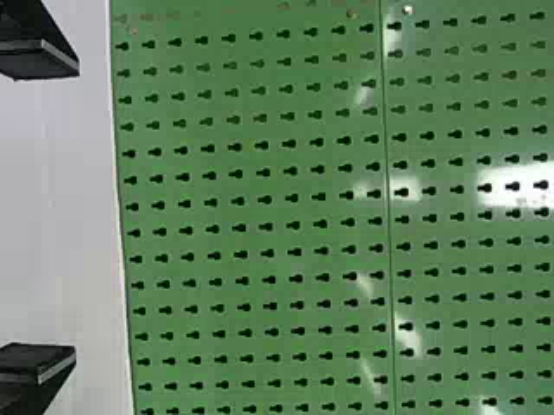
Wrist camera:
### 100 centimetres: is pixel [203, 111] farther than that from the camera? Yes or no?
No

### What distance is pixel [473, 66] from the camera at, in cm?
68.9

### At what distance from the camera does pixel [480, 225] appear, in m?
0.696

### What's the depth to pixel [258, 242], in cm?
69.2

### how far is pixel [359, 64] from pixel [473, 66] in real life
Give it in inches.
8.0

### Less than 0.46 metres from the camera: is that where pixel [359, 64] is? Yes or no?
No

